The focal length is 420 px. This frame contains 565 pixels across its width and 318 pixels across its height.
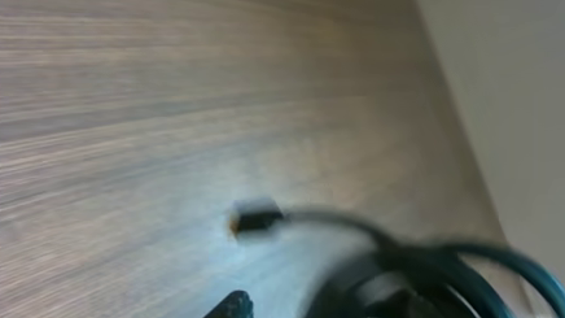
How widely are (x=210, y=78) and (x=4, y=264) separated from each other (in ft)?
0.764

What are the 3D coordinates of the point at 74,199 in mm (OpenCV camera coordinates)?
(-148, 29, 320)

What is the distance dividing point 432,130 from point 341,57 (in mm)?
242

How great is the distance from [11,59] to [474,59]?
2.435 ft

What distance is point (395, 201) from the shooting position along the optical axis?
0.589m

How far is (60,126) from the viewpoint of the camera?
0.329 m

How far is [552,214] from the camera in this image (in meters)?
0.747

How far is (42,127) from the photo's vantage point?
0.321 m

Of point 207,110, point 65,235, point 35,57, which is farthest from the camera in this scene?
point 207,110

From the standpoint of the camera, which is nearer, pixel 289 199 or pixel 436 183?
pixel 289 199

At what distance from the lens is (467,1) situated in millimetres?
768

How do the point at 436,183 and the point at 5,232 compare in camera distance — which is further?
the point at 436,183

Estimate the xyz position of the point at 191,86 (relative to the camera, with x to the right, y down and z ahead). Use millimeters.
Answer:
(-85, -69, 415)

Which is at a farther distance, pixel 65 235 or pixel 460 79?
pixel 460 79

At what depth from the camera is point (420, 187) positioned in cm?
64.3

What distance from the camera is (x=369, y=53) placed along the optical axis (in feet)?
2.138

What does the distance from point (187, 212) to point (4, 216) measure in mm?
128

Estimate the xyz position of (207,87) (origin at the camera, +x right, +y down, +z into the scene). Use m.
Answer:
(-0.072, -0.070, 0.427)

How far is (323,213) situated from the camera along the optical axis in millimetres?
483

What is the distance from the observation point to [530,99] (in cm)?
73.3

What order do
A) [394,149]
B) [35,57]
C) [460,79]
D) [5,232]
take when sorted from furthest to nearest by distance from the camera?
[460,79] > [394,149] > [35,57] > [5,232]

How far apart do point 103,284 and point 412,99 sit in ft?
1.844

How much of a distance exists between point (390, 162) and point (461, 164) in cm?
24.8
